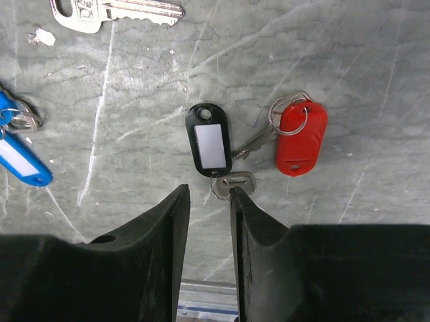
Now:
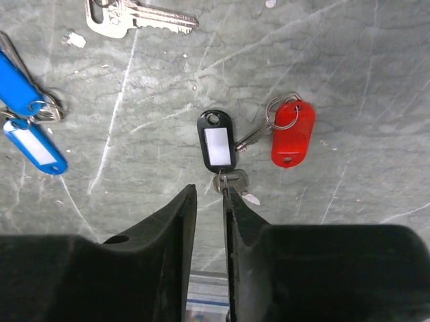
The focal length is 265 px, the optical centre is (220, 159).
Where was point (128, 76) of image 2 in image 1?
[108, 77]
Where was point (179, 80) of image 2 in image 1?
[166, 80]
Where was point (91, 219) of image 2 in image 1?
[84, 230]
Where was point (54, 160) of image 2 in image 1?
[37, 171]
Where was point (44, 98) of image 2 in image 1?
[16, 105]
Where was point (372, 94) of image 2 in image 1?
[396, 91]
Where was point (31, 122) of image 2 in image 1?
[5, 131]
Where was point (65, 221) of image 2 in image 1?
[57, 232]
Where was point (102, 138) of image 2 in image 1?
[86, 147]
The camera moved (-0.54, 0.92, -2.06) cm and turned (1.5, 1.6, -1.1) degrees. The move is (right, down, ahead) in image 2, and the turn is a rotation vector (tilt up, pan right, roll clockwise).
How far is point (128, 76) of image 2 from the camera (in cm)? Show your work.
Same point in image 1: (108, 77)
Lens distortion: small
With the camera's turn undone = (108, 77) rotated by (-1.5, -1.6, 1.1) degrees = (102, 81)
Parallax in x = 102 - 128 = -26 px
Pixels from centre = 102 - 220 = -118 px
Depth = (focal length * move right - pixels from centre * move ahead) / parallax = (265 * (-0.54) - (-118) * (-2.06)) / (-26) = (-143.1 - 243.08) / (-26) = -386.18 / (-26) = 14.9 cm
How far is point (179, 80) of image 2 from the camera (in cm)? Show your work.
Same point in image 1: (166, 80)
Lens distortion: small
With the camera's turn undone = (166, 80) rotated by (-1.5, -1.6, 1.1) degrees = (160, 86)
Parallax in x = 160 - 179 = -19 px
Pixels from centre = 160 - 220 = -60 px
Depth = (focal length * move right - pixels from centre * move ahead) / parallax = (265 * (-0.54) - (-60) * (-2.06)) / (-19) = (-143.1 - 123.6) / (-19) = -266.7 / (-19) = 14.0 cm
